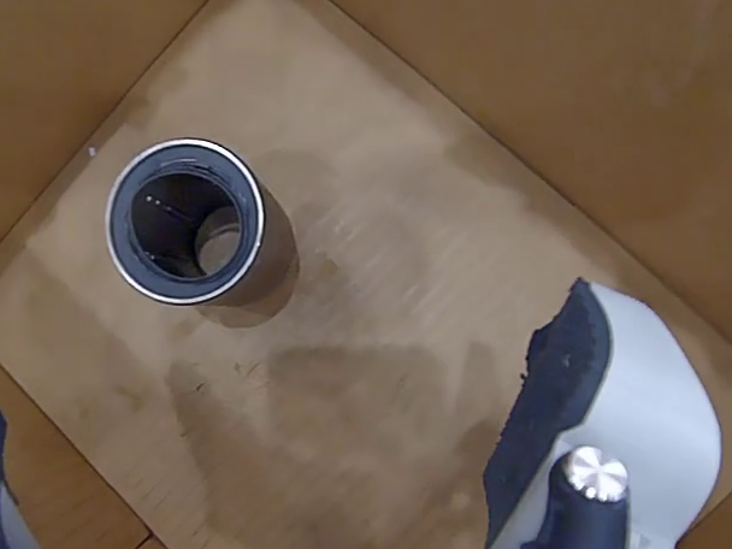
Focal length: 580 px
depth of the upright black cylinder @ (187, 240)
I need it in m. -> I'd say 0.23m.
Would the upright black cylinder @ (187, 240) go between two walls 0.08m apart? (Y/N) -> Y.
